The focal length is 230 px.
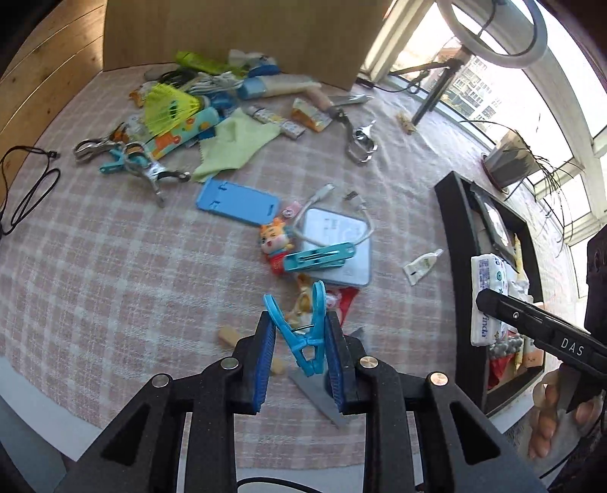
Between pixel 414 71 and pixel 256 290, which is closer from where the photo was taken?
pixel 256 290

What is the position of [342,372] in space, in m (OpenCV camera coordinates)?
(0.015, 0.041, 0.074)

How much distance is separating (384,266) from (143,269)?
239 millimetres

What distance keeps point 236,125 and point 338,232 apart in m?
0.178

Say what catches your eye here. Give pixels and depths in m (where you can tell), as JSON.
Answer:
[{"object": "checked tabletop", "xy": [114, 273], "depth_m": 0.165}, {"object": "wooden peg", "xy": [231, 338]}, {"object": "grey sachet", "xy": [315, 391], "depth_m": 0.178}, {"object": "blue clothespin", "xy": [304, 334]}]

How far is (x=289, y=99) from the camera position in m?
0.297

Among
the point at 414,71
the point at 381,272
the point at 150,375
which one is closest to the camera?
the point at 150,375

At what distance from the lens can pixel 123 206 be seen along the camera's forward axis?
0.185 meters

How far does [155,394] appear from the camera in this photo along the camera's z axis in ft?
0.184

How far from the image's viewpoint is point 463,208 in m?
0.258

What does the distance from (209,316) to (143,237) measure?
9.9 cm

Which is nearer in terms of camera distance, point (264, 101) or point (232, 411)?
point (232, 411)

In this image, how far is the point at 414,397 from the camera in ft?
0.202

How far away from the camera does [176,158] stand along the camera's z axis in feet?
0.713

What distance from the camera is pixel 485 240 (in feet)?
0.855

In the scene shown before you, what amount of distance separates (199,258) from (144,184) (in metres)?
0.109

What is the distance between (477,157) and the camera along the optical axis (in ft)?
1.459

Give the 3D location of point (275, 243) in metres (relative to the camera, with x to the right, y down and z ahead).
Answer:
(-0.020, -0.011, 0.194)
